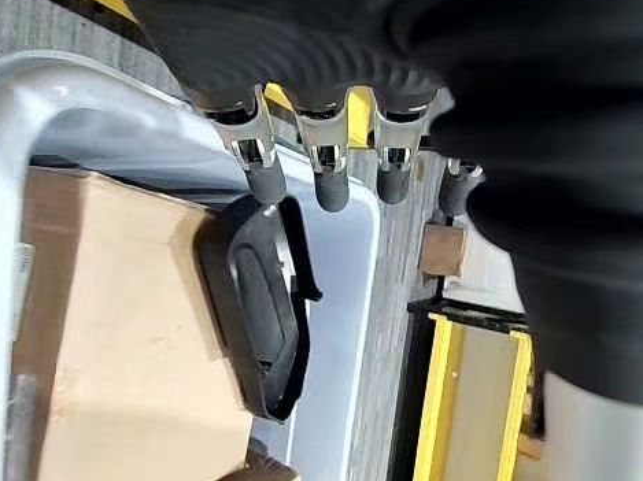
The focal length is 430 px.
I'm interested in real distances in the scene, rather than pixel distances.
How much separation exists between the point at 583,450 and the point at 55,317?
33.1cm

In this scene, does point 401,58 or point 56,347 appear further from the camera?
point 56,347

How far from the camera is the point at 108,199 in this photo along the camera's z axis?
324 millimetres

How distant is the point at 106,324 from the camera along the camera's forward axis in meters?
0.33

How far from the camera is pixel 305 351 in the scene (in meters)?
0.55

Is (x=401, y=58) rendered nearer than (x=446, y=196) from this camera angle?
Yes

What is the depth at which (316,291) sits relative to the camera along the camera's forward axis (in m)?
0.53

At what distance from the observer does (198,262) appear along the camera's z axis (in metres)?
0.41

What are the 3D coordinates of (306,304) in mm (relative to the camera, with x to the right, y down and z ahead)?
(-19, 84, 553)

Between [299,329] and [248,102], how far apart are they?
0.44 m

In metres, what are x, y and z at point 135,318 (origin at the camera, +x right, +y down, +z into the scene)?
(-0.147, 0.063, 0.349)

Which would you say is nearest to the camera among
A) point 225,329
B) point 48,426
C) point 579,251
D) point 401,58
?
point 579,251

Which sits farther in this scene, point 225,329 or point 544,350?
point 225,329

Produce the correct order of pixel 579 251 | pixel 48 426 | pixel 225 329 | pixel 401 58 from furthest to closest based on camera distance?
1. pixel 225 329
2. pixel 48 426
3. pixel 401 58
4. pixel 579 251

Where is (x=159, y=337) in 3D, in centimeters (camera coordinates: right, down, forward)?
(-13.7, 8.4, 37.1)

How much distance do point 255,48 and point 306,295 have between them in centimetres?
45.4

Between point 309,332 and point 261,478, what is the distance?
0.605 ft

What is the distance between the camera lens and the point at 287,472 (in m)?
0.52

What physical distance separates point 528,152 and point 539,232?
10 millimetres

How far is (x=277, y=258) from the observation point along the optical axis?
19.01 inches

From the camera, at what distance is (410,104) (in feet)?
0.43

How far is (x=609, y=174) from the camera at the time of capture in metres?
0.05

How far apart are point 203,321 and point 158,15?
0.36 meters
